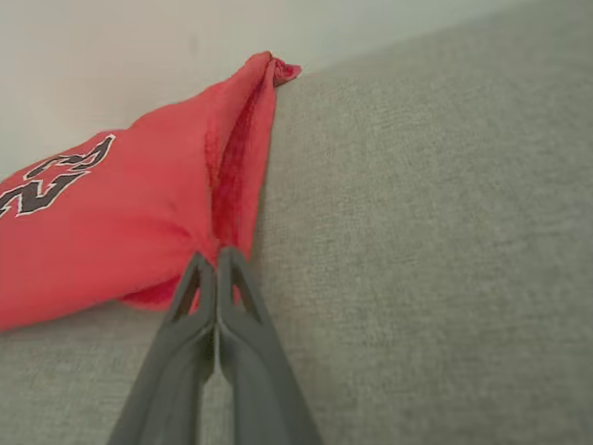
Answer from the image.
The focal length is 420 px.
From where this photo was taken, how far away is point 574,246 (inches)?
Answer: 4.4 in
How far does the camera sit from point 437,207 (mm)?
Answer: 135 mm
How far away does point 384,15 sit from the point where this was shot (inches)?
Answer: 15.3 in
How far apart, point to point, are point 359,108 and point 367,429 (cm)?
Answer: 14.6 cm
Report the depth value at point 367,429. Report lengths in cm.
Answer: 9.2 cm
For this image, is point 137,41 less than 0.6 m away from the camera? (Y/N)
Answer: Y
